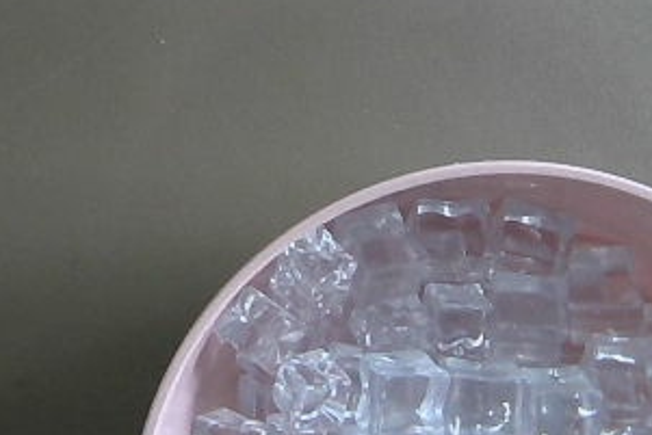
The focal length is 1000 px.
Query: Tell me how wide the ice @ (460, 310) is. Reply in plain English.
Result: The ice @ (460, 310) measures 19 mm across.
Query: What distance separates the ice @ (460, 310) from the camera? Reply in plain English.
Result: The camera is separated from the ice @ (460, 310) by 311 mm.
